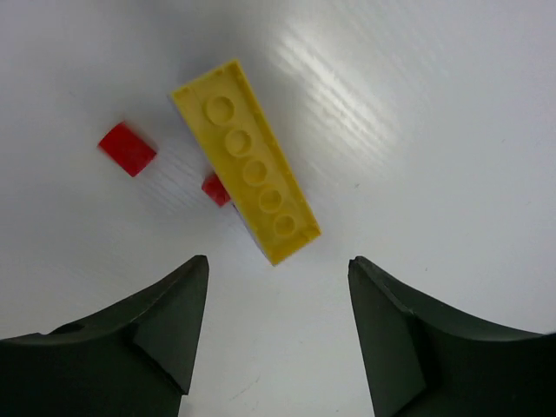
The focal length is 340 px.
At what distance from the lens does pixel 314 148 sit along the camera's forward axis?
188 millimetres

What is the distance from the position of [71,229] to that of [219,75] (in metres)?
0.13

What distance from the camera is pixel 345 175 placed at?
19.7 centimetres

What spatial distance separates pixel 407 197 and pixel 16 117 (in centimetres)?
21.4

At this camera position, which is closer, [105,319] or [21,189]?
[105,319]

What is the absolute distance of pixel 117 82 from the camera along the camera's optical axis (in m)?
0.16

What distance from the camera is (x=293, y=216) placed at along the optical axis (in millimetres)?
172

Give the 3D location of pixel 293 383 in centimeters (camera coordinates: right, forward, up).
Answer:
(0.7, 27.8, -14.0)

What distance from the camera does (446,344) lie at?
6.3 centimetres

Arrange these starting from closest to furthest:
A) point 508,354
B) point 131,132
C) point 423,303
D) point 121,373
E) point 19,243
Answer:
1. point 508,354
2. point 121,373
3. point 423,303
4. point 131,132
5. point 19,243

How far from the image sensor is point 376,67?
171mm

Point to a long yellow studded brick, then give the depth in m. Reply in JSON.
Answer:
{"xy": [246, 161], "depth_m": 0.157}

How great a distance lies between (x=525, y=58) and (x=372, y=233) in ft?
0.41

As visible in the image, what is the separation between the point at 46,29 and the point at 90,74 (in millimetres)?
23

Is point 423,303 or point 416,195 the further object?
point 416,195

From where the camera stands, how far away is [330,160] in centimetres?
19.2

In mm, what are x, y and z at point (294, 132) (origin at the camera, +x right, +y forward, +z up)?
(6, 183, 43)

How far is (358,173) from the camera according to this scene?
19.7 centimetres
